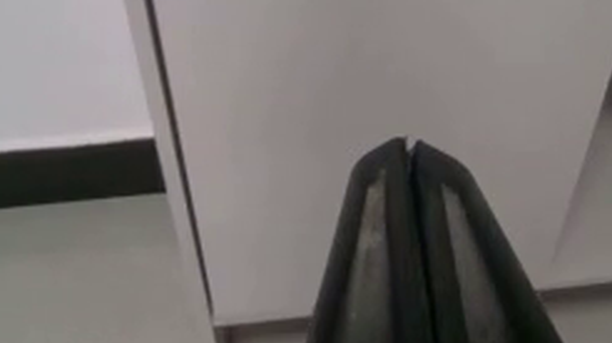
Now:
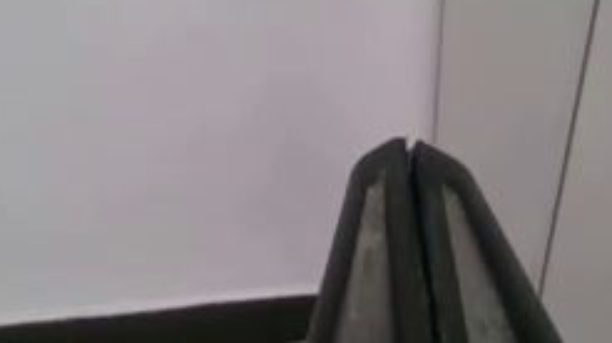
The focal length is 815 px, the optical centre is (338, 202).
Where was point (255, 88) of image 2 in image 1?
out of view
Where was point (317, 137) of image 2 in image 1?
out of view
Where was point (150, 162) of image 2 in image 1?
out of view
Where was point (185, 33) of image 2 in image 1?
out of view
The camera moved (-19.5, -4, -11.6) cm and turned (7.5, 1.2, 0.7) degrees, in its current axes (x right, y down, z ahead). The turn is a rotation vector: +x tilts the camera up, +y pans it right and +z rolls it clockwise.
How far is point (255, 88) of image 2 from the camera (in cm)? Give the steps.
In image 1: out of view, so can't triangulate
Depth by eye ≈ 58.5 cm
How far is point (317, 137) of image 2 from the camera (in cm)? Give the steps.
In image 1: out of view, so can't triangulate
Depth by eye ≈ 61.8 cm
